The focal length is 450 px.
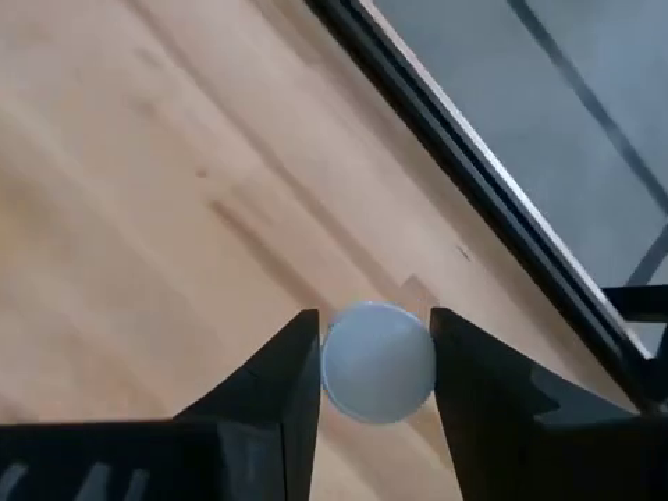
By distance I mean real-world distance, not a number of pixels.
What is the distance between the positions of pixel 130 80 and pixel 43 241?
99 millimetres

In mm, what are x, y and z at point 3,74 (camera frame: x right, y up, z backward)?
(-169, 90, -232)

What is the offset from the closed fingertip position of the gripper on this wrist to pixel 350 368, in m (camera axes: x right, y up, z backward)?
(-0.008, -0.006, 0.014)

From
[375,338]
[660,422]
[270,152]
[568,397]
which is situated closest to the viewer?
[660,422]

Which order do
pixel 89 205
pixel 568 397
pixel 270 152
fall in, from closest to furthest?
pixel 568 397 → pixel 89 205 → pixel 270 152

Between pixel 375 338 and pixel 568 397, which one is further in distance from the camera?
pixel 375 338

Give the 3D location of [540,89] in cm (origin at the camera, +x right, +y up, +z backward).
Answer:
(16.1, 12.5, -35.0)

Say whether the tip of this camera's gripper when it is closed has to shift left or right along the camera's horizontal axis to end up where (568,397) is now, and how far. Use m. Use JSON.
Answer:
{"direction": "right", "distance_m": 0.021}

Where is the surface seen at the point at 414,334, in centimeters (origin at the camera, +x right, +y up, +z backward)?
(1.7, -1.8, -9.7)

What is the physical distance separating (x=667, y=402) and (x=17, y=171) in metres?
0.409

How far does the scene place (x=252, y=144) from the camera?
26.9 cm

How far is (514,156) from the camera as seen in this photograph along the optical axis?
1.064 ft

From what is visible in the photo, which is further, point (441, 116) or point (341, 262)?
point (441, 116)

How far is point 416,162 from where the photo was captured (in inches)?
11.93

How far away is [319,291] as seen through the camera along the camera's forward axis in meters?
0.268

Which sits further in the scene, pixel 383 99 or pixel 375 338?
pixel 383 99

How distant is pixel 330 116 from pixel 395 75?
0.055m

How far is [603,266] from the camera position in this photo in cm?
34.0

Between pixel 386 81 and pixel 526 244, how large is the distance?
0.146m

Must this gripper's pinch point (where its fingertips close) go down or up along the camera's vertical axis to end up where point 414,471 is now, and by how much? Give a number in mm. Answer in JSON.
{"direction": "down", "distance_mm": 113}

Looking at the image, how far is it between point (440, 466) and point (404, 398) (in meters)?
0.212

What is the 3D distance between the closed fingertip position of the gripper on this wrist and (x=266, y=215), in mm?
169

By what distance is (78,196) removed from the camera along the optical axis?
0.772ft

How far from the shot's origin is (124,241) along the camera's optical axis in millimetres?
239

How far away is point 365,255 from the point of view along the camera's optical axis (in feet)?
0.921

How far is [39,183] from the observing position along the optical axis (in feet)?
0.756

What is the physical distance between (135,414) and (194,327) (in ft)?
0.166
